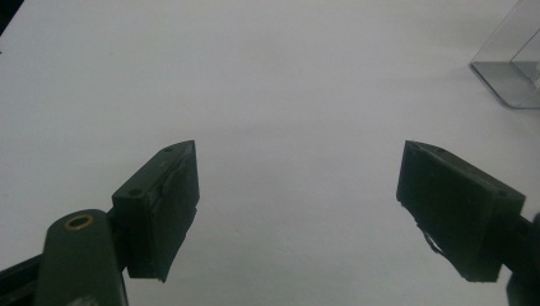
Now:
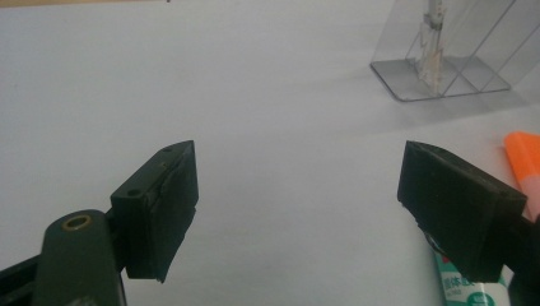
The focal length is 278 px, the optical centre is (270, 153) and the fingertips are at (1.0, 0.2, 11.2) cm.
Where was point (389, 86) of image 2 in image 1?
[495, 90]
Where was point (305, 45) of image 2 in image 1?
[395, 38]
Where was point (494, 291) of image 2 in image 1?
out of view
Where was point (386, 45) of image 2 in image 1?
[492, 45]
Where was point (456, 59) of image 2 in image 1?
out of view
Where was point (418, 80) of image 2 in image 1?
[531, 88]
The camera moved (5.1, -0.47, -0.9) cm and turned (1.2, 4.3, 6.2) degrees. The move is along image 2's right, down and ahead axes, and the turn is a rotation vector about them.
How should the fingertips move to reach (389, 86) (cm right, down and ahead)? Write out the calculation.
Same point in image 1: (495, 90)
Lens distortion: small
With the camera's turn undone = (495, 90) rotated by (-1.2, -4.3, -6.2) degrees = (454, 78)
Parallax in x = 454 − 389 = 65 px
Pixels from centre = 454 − 270 = 184 px
Depth = (focal length × move right − pixels from centre × move ahead) ÷ parallax = (278 × 5.1 − 184 × (-0.9)) ÷ 65 = (1417.8 − (-165.6)) ÷ 65 = 1583.4 ÷ 65 = 24.4 cm
Right of the camera = (x − centre x) × depth ÷ focal length = (389 − 270) × 24.4 ÷ 278 = 10.4 cm
Down from the camera = (y − centre y) × depth ÷ focal length = (86 − 153) × 24.4 ÷ 278 = -5.9 cm
Offset = (right, down, depth) − fingertips = (10.4, -5.9, 24.4) − (1.0, 0.2, 11.2) = (9.4, -6.1, 13.2) cm
Is that point where the fingertips would close? no
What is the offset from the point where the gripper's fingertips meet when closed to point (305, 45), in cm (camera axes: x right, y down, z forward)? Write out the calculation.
Same point in image 1: (395, 38)
Lens distortion: small
With the camera's turn undone = (395, 38) rotated by (-1.2, -4.3, -6.2) degrees = (358, 37)
Parallax in x = 358 − 305 = 53 px
Pixels from centre = 358 − 270 = 88 px
Depth = (focal length × move right − pixels from centre × move ahead) ÷ parallax = (278 × 5.1 − 88 × (-0.9)) ÷ 53 = (1417.8 − (-79.2)) ÷ 53 = 1497 ÷ 53 = 28.2 cm
Right of the camera = (x − centre x) × depth ÷ focal length = (305 − 270) × 28.2 ÷ 278 = 3.6 cm
Down from the camera = (y − centre y) × depth ÷ focal length = (45 − 153) × 28.2 ÷ 278 = -11.0 cm
Offset = (right, down, depth) − fingertips = (3.6, -11.0, 28.2) − (1.0, 0.2, 11.2) = (2.6, -11.2, 17.0) cm
Is that point where the fingertips would close? no
